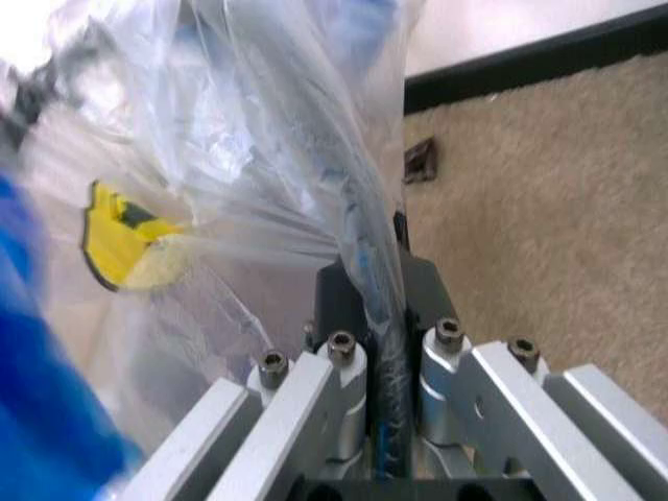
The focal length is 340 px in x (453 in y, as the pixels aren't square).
In this image, the depth of the spot at (472, 130) is roughly 0.449 meters.
The z-distance from the camera to the spot at (474, 394) is 0.079 meters.
Judging by eye, the spot at (630, 114) is 0.373 meters from the camera.
Measured point to point, the spot at (474, 394) and the spot at (540, 176) are 0.396 meters apart.
